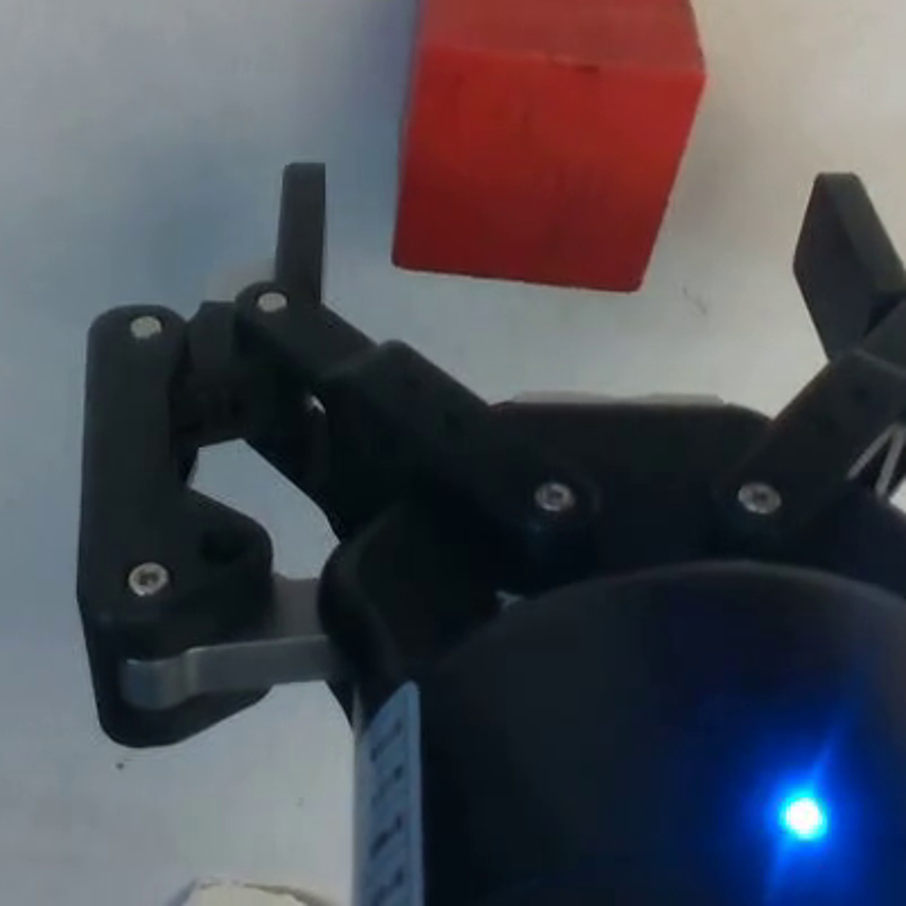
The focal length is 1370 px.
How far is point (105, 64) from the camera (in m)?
0.292
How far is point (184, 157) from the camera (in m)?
0.307
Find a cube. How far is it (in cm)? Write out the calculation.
Position in the image: (550, 93)
Edges: (409, 88), (695, 120)
Size in pixels = √((695 - 409)² + (120 - 88)²) = 288 px
Physical size ≈ 4.9 cm
Depth = focal length × physical size / size in pixels = 1370 × 4.9 / 288 = 23.3 cm
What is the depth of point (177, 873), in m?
0.541
